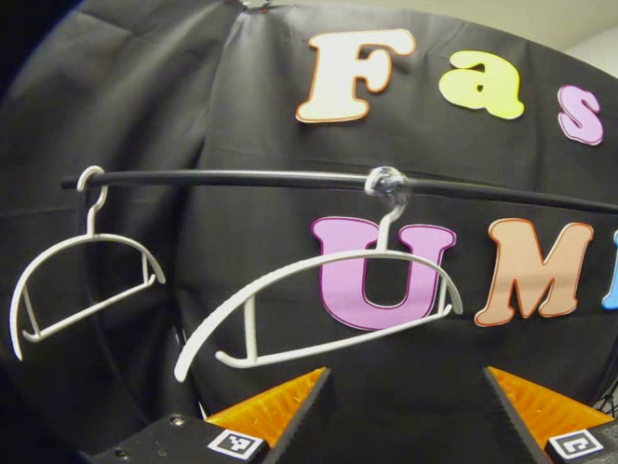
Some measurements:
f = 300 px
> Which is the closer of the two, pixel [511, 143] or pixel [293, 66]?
pixel [511, 143]
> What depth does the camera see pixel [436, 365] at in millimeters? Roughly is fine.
373 millimetres
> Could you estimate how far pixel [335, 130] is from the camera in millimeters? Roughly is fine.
386 millimetres
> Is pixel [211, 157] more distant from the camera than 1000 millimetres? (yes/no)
no
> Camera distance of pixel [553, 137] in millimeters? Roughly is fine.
316 millimetres
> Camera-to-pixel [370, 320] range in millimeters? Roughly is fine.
382 millimetres
